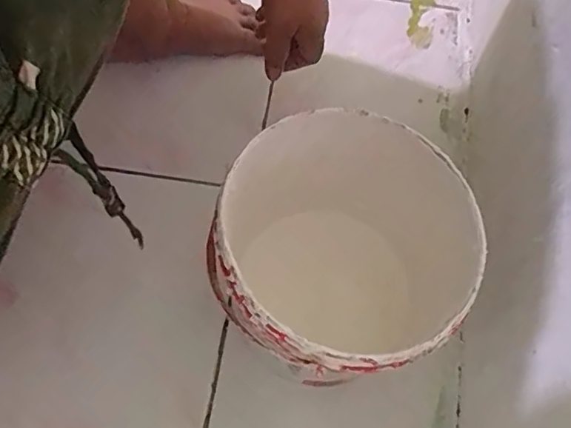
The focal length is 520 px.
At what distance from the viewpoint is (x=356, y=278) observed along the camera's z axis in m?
0.47

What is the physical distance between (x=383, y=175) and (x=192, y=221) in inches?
8.15

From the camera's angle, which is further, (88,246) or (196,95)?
(196,95)

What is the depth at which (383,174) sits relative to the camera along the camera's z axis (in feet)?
1.31

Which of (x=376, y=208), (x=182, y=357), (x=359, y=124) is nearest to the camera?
(x=359, y=124)

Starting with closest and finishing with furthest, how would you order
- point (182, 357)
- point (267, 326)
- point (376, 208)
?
point (267, 326)
point (376, 208)
point (182, 357)

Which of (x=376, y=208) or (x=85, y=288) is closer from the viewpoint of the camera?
(x=376, y=208)

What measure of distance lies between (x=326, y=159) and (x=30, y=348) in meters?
0.32

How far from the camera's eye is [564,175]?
327mm

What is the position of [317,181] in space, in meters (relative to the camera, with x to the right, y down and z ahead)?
(0.028, -0.028, 0.449)

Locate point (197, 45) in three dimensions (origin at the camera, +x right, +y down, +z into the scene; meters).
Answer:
(-0.095, -0.181, 0.554)

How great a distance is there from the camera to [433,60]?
0.61 metres

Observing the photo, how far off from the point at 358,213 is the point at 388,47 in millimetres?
280

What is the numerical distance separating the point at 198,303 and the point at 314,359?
0.679 ft

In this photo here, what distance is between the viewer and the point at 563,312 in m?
0.31

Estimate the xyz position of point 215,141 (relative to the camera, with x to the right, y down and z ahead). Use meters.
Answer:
(-0.083, -0.086, 0.606)

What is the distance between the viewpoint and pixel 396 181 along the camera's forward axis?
0.40 meters

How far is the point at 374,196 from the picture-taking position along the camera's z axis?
0.42 m

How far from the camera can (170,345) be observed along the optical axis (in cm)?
47.7

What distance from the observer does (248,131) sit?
1.975 ft

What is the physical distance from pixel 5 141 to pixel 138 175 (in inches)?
12.58

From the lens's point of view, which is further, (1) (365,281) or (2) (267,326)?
(1) (365,281)

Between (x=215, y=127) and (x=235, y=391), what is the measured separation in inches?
11.83
